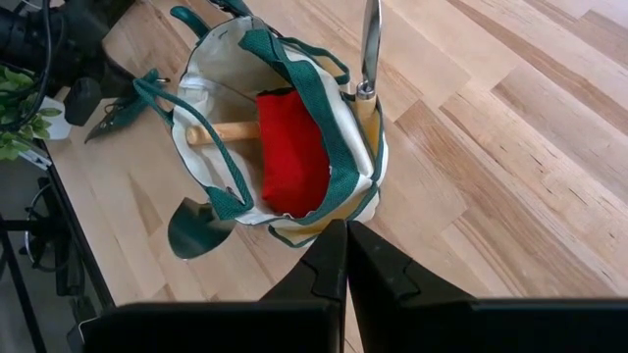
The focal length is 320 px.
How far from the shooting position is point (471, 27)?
1.094 ft

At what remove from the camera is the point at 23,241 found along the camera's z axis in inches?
69.33

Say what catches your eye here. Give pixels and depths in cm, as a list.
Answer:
- trowel blade [191, 228]: 22.5 cm
- wooden handle [228, 132]: 28.6 cm

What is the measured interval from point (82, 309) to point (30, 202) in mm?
1853

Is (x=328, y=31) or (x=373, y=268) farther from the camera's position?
(x=328, y=31)

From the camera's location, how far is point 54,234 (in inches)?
63.98

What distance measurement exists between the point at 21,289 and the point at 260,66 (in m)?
2.24

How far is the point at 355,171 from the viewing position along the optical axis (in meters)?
0.23

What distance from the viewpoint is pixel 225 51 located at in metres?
0.27

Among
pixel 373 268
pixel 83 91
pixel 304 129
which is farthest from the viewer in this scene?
pixel 83 91

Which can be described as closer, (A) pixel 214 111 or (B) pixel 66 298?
(A) pixel 214 111

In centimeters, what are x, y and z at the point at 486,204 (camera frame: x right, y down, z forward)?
(15.9, 2.6, 30.4)

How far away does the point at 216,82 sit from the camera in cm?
29.6

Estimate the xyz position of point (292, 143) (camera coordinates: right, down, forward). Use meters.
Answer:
(-0.024, -0.029, 0.277)

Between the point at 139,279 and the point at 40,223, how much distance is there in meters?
1.58

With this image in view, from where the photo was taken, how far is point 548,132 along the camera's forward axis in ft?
0.97

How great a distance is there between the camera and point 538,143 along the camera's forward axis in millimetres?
297

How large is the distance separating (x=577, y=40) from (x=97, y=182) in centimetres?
63.8
